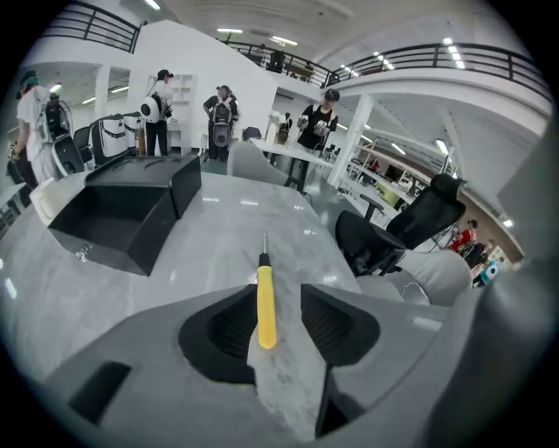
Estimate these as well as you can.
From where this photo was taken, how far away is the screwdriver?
about 13.4 cm
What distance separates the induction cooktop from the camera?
I can't see the induction cooktop here.
